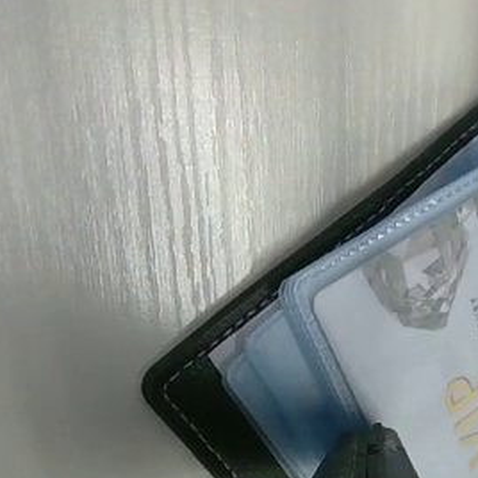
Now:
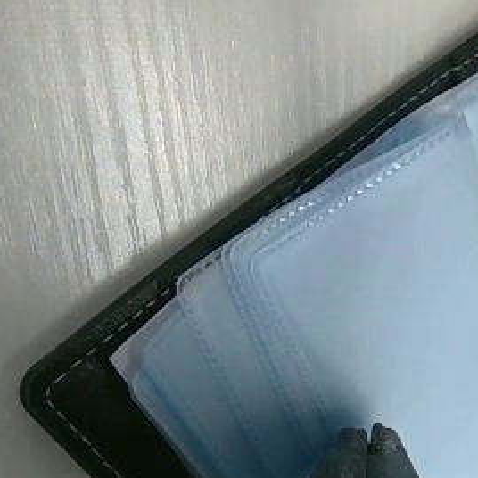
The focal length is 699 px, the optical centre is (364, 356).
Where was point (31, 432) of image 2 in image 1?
[146, 423]
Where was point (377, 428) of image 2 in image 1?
on the gripper
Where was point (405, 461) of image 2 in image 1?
on the gripper
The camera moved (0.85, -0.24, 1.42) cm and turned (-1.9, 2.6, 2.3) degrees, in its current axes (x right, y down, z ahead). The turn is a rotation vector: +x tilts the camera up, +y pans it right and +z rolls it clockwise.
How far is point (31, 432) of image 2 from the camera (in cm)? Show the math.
In image 1: (146, 423)
Lens distortion: small
With the camera's turn undone = (146, 423) rotated by (1.9, -2.6, -2.3) degrees = (114, 410)
Parallax in x = 114 − 31 = 83 px
Pixels from centre = 114 − 364 = -250 px
Depth = (focal length × move right − pixels from centre × move ahead) / parallax = (699 × 0.85 − (-250) × 1.42) / 83 = (594.15 − (-355)) / 83 = 949.15 / 83 = 11.4 cm
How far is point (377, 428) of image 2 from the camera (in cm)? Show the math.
In image 1: it moves with the camera, so can't triangulate
Depth by eye ≈ 14.3 cm
